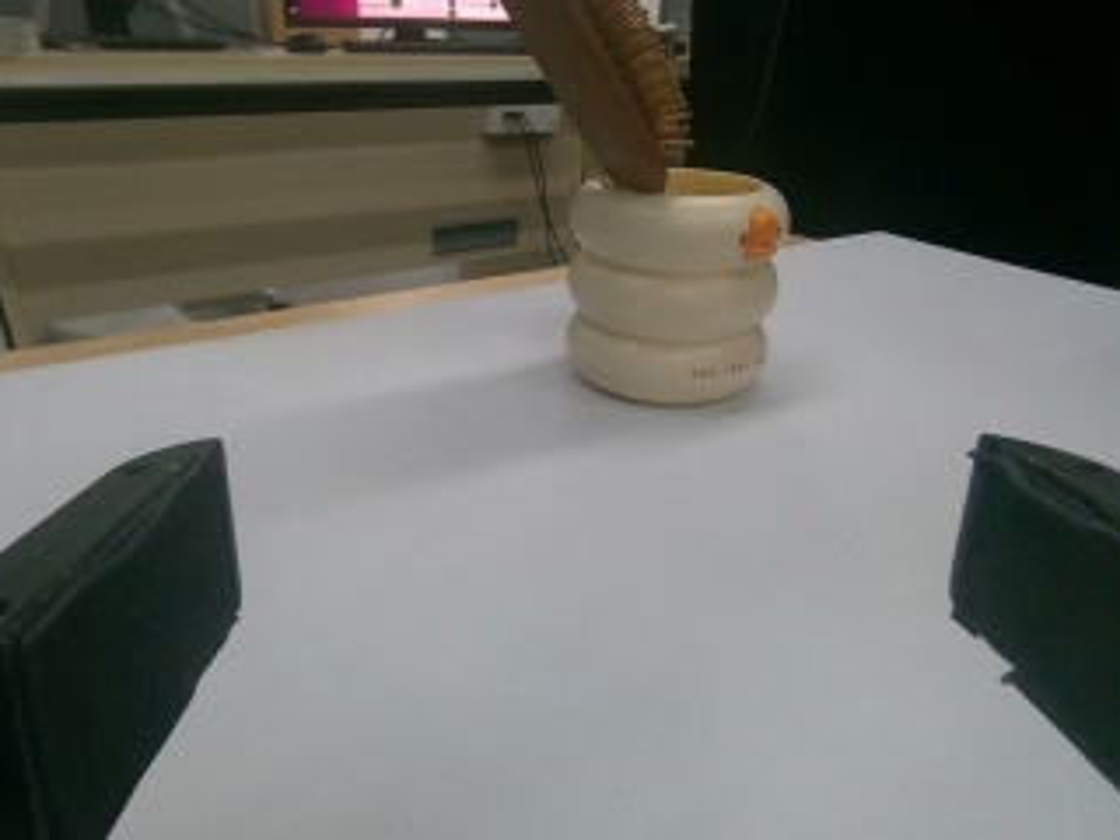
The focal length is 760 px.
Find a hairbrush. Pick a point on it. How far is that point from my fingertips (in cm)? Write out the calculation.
Where the fingertips would meet: pixel (577, 470), depth ≈ 11.4 cm
Hairbrush: pixel (596, 47), depth ≈ 29.1 cm
Forward = object depth − fingertip depth = 29.1 − 11.4 = 17.7 cm
Right of the fingertips ≈ 2.3 cm
Down from the fingertips ≈ -15.1 cm
Total distance = √(forward² + right² + down²) = √(17.7² + 2.3² + (-15.1)²) = 23.4 cm
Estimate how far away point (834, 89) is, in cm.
147.0
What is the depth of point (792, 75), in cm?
141.9
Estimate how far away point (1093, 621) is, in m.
0.073
